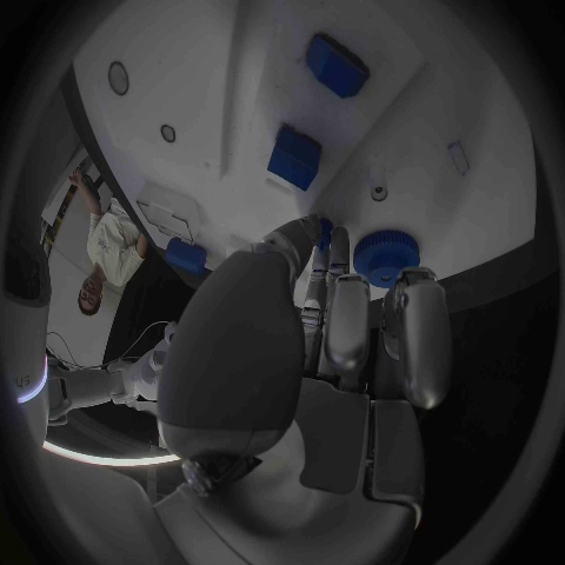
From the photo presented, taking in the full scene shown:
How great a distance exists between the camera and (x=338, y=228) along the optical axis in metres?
0.12

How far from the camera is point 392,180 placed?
7.6 cm

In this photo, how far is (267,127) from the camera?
0.06 metres

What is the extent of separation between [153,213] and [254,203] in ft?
0.39

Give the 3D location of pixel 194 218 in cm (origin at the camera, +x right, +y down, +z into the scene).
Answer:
(-9.4, -5.5, 14.4)

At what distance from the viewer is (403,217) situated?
93 mm

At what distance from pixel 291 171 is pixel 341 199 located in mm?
51

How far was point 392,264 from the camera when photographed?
11.2 centimetres

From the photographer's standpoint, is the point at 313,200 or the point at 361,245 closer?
the point at 313,200

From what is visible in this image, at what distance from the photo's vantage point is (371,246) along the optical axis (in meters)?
0.12

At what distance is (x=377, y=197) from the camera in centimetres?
7.3

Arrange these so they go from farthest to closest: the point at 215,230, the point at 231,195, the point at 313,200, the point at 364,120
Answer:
the point at 215,230 > the point at 231,195 > the point at 313,200 > the point at 364,120

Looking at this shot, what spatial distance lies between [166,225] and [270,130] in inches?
6.14

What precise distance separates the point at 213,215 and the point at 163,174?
61mm

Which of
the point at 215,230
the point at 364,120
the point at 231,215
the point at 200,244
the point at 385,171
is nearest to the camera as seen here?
the point at 364,120

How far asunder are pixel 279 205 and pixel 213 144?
55 millimetres

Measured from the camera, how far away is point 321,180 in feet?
0.28

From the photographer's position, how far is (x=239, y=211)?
136 millimetres

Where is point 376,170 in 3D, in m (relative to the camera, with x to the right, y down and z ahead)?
(0.049, -0.050, 0.071)

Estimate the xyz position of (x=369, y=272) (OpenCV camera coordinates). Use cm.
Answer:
(7.5, -0.9, 13.3)

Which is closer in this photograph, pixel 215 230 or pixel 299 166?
pixel 299 166

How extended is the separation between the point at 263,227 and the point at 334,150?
94 millimetres
